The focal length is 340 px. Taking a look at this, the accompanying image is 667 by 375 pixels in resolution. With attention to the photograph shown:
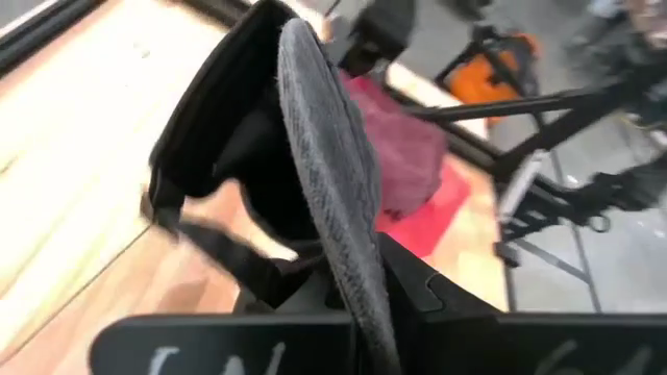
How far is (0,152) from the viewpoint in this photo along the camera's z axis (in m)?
0.320

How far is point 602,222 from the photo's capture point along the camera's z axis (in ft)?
2.520

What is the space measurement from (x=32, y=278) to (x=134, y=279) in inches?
3.01

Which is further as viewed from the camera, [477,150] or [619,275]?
[619,275]

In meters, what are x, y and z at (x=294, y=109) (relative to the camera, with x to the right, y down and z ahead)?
(-0.009, -0.018, 0.077)

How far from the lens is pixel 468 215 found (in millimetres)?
606

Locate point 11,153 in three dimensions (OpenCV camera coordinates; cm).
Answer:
(-31.4, -3.6, 32.3)

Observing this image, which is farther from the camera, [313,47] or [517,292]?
[517,292]

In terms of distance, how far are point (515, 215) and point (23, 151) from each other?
2.790 ft

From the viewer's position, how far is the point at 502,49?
221.7 cm

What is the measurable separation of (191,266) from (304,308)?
330 mm

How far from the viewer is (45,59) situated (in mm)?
382

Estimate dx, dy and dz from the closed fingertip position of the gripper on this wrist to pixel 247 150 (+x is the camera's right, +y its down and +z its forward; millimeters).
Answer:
(-52, -38, 51)

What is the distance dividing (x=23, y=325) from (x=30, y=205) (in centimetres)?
10.8

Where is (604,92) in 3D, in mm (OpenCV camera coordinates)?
(418, -153, 518)

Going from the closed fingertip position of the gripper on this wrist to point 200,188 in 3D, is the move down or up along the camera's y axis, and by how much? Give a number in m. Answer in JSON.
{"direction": "up", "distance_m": 0.020}

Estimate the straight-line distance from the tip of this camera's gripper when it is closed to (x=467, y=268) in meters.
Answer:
0.486

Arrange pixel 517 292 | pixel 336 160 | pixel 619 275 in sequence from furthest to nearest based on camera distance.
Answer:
pixel 619 275
pixel 517 292
pixel 336 160

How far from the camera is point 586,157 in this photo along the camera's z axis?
3338 millimetres

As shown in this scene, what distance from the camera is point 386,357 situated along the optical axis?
6.3 cm

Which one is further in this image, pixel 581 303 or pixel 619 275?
pixel 619 275

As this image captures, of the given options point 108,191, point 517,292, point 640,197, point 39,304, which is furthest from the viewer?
point 640,197

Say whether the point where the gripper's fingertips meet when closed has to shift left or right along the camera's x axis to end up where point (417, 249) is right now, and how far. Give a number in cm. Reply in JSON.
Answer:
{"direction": "right", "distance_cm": 9.3}

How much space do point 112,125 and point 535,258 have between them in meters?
2.407

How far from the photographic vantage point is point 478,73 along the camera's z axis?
2.387 metres

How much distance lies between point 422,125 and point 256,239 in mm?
266

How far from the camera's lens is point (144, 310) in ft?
1.029
